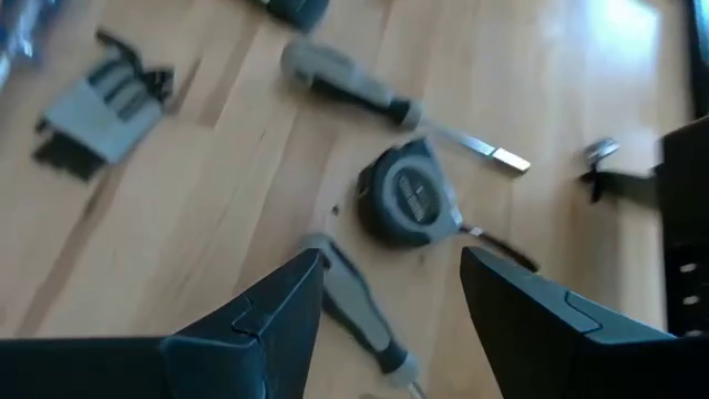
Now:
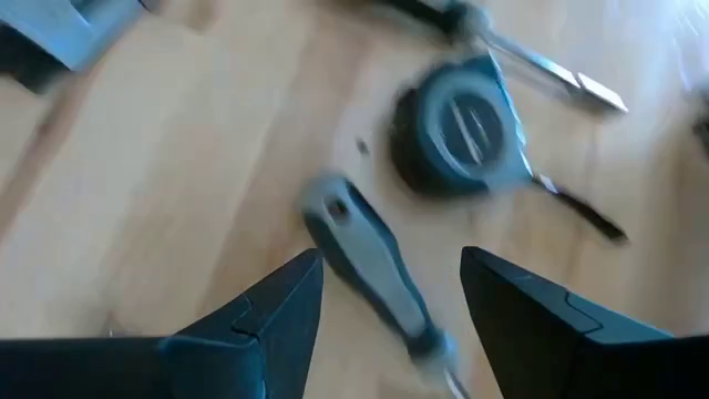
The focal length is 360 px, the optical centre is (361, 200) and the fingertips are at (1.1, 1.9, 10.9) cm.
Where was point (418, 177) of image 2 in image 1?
[379, 232]
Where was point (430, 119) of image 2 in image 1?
[386, 190]
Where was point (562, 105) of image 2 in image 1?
[485, 170]
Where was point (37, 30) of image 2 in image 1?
[88, 135]
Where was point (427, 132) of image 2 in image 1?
[382, 198]
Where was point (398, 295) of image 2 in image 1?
[370, 323]
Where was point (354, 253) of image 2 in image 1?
[335, 291]
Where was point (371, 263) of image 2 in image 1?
[348, 298]
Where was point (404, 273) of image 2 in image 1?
[374, 306]
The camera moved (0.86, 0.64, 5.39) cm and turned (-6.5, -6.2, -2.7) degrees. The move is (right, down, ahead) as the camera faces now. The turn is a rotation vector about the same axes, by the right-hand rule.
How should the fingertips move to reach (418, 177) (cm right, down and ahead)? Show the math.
Same point in image 1: (379, 232)
Lens distortion: small
Without the rotation = (379, 232) rotated by (6.5, 6.2, 2.7) degrees = (418, 193)
Shift in y = 193 - 177 = 16 px
Pixels from centre = 193 - 200 = -7 px
Depth = (focal length * move down - pixels from centre * move ahead) / shift = (360 * 0.64 - (-7) * 5.39) / 16 = (230.4 - (-37.73)) / 16 = 268.13 / 16 = 16.8 cm
Right of the camera = (x - centre x) * depth / focal length = (418 - 361) * 16.8 / 360 = 2.7 cm
Down from the camera = (y - centre y) * depth / focal length = (177 - 200) * 16.8 / 360 = -1.1 cm
From the fingertips = (right, down, depth) - fingertips = (2.7, -1.1, 16.8) - (1.1, 1.9, 10.9) = (1.6, -3.0, 5.9) cm
Would the fingertips close on that exact spot? no
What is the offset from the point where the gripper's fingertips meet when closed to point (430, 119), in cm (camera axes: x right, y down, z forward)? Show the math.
Same point in image 1: (386, 190)
Lens distortion: small
Without the rotation = (386, 190) rotated by (6.5, 6.2, 2.7) degrees = (427, 151)
Shift in y = 151 - 119 = 32 px
Pixels from centre = 151 - 200 = -49 px
Depth = (focal length * move down - pixels from centre * move ahead) / shift = (360 * 0.64 - (-49) * 5.39) / 32 = (230.4 - (-264.11)) / 32 = 494.51 / 32 = 15.5 cm
Right of the camera = (x - centre x) * depth / focal length = (430 - 361) * 15.5 / 360 = 3.0 cm
Down from the camera = (y - centre y) * depth / focal length = (119 - 200) * 15.5 / 360 = -3.5 cm
From the fingertips = (right, down, depth) - fingertips = (3.0, -3.5, 15.5) - (1.1, 1.9, 10.9) = (1.9, -5.4, 4.6) cm
Would the fingertips close on that exact spot? no
